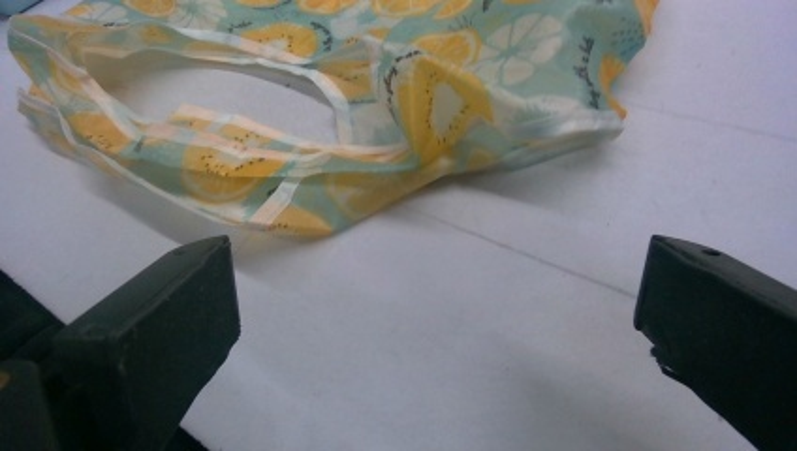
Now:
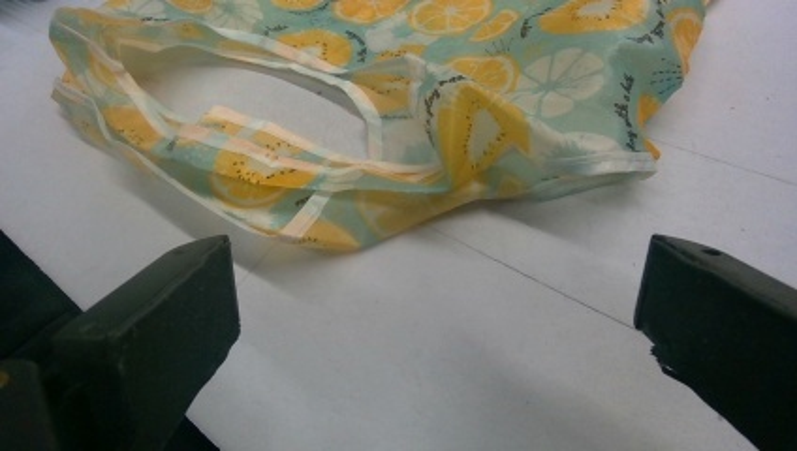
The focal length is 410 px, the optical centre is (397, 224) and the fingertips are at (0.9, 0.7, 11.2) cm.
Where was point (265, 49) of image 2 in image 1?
[231, 47]
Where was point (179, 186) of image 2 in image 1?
[151, 187]
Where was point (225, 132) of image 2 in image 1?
[193, 129]
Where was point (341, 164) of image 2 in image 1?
[310, 150]
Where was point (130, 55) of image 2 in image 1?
[97, 63]
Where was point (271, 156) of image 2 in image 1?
[239, 148]
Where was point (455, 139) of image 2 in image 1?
[417, 115]
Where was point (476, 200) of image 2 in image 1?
[446, 175]
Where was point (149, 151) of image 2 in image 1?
[117, 154]
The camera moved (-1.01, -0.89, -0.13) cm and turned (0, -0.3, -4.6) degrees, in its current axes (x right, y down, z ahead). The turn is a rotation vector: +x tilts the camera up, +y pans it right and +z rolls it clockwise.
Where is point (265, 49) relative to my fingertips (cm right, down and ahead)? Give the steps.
In image 1: (231, 47)
Lens distortion: small
Without the rotation = (231, 47) rotated by (0, 0.3, 4.6) degrees = (248, 35)
Shift in x = 248 − 265 = -17 px
Pixels from centre = 248 − 397 = -149 px
Depth = (focal length × move right − pixels from centre × move ahead) / shift = (410 × (-1.01) − (-149) × (-0.13)) / (-17) = (-414.1 − 19.37) / (-17) = -433.47 / (-17) = 25.5 cm
Right of the camera = (x − centre x) × depth / focal length = (265 − 397) × 25.5 / 410 = -8.2 cm
Down from the camera = (y − centre y) × depth / focal length = (49 − 224) × 25.5 / 410 = -10.9 cm
Offset = (right, down, depth) − fingertips = (-8.2, -10.9, 25.5) − (0.9, 0.7, 11.2) = (-9.1, -11.6, 14.3) cm
Between the fingers? no
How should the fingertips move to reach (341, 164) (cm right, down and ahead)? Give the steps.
In image 1: (310, 150)
Lens distortion: small
Without the rotation = (310, 150) rotated by (0, 0.3, 4.6) degrees = (318, 143)
Shift in x = 318 − 341 = -23 px
Pixels from centre = 318 − 397 = -79 px
Depth = (focal length × move right − pixels from centre × move ahead) / shift = (410 × (-1.01) − (-79) × (-0.13)) / (-23) = (-414.1 − 10.27) / (-23) = -424.37 / (-23) = 18.5 cm
Right of the camera = (x − centre x) × depth / focal length = (341 − 397) × 18.5 / 410 = -2.5 cm
Down from the camera = (y − centre y) × depth / focal length = (164 − 224) × 18.5 / 410 = -2.7 cm
Offset = (right, down, depth) − fingertips = (-2.5, -2.7, 18.5) − (0.9, 0.7, 11.2) = (-3.4, -3.4, 7.3) cm
Between the fingers? no
